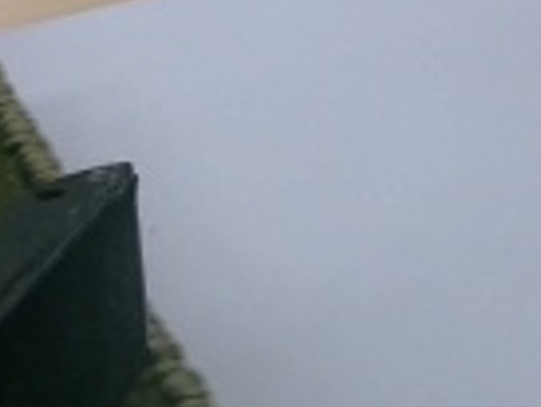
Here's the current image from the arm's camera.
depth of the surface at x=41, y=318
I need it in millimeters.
78 mm

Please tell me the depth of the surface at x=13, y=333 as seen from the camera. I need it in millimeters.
73 mm

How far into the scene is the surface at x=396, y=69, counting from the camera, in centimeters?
42.3 cm

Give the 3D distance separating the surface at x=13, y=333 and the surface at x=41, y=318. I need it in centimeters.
0.5 cm

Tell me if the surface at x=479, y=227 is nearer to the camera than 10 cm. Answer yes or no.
no

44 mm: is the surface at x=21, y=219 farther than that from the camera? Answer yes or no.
yes

